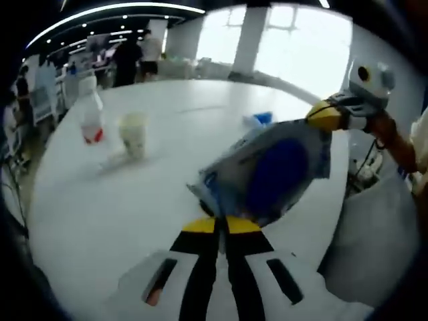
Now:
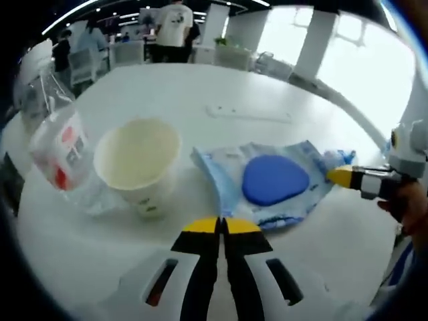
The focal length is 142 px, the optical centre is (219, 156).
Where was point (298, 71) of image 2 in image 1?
[236, 68]
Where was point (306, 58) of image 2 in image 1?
[242, 54]
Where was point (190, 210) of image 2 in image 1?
[158, 152]
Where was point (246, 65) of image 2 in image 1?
[186, 74]
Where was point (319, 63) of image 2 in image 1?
[255, 56]
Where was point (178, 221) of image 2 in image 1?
[153, 157]
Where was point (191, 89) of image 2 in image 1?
[145, 103]
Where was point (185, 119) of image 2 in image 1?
[146, 119]
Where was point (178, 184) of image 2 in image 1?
[150, 145]
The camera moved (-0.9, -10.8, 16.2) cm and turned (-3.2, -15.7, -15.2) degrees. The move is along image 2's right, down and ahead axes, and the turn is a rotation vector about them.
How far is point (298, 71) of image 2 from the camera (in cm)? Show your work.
In image 1: (236, 68)
Lens distortion: too large to triangulate
Depth ≈ 218.2 cm
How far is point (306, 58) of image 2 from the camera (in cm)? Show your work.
In image 1: (242, 54)
Lens distortion: too large to triangulate
Depth ≈ 189.9 cm
